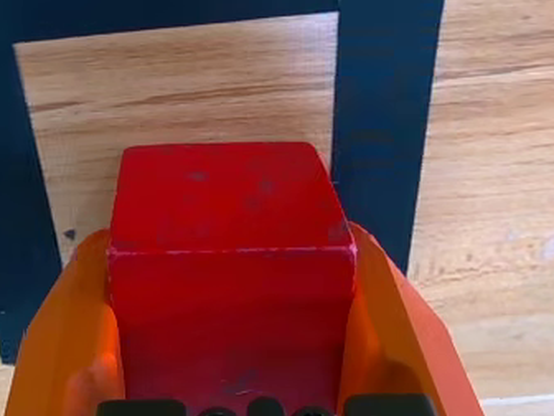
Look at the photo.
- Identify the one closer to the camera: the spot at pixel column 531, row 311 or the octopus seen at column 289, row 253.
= Not in view
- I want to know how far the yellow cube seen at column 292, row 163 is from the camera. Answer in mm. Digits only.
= Not visible
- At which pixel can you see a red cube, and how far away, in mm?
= column 231, row 255, 105mm
